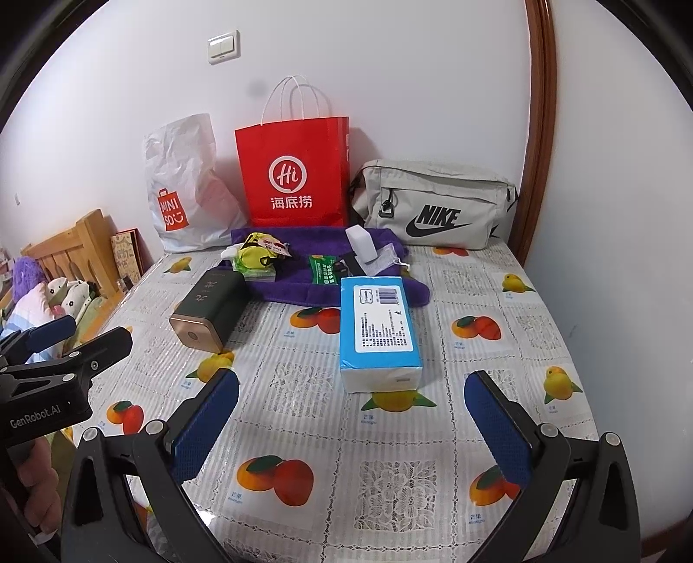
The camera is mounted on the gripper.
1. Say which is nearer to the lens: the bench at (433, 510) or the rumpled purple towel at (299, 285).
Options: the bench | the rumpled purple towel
the bench
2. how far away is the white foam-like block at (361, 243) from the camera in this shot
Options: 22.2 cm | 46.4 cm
46.4 cm
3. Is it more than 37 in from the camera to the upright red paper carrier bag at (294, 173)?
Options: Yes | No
No
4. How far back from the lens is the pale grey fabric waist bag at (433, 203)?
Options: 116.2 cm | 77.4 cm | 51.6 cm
51.6 cm
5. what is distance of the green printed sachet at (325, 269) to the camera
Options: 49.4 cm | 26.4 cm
49.4 cm
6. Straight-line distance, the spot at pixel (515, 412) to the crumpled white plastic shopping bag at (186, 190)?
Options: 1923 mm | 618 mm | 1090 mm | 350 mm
618 mm
